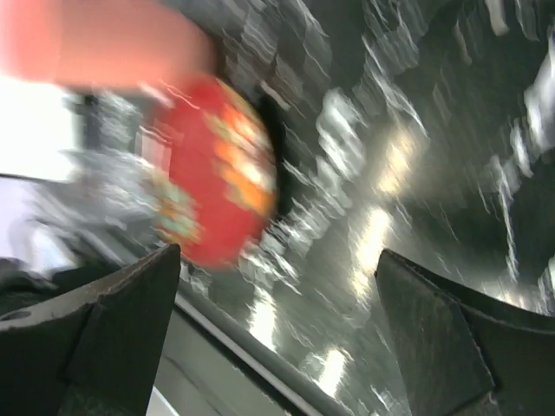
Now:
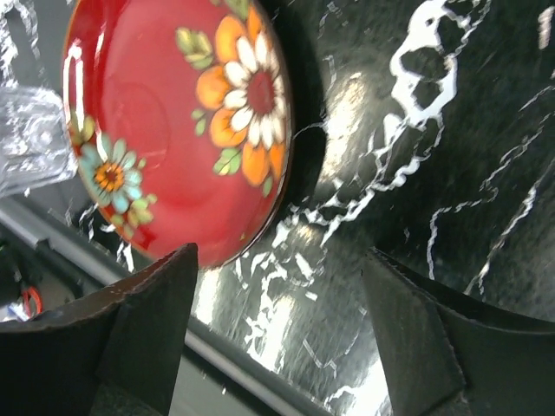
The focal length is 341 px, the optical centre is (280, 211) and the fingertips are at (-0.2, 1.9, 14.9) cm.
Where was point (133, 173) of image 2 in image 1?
[185, 206]
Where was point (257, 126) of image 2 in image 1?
[251, 173]
